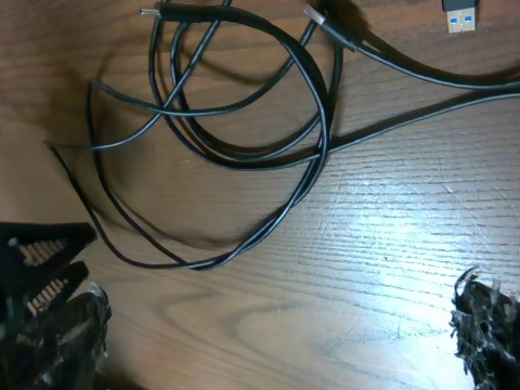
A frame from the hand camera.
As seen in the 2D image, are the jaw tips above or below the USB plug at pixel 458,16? below
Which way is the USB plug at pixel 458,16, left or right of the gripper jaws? right
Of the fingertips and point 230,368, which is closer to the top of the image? the fingertips
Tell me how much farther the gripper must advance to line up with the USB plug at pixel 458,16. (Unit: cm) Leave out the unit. 11.6
